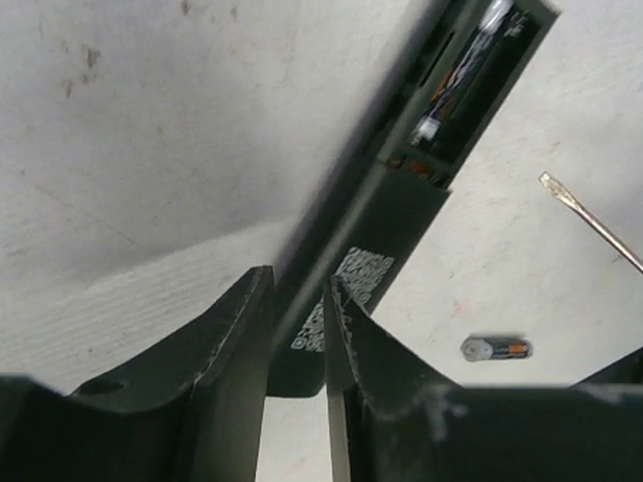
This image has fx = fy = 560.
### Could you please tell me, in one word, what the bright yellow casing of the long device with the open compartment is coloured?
Black

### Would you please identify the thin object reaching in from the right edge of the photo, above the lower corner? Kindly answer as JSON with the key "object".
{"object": "screwdriver"}

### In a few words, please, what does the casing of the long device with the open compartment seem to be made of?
Hard plastic

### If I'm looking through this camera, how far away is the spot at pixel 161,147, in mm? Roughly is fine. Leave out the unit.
139

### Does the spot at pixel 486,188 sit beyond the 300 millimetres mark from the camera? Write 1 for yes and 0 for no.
0

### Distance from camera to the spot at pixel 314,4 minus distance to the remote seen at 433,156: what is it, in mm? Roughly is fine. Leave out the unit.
-29

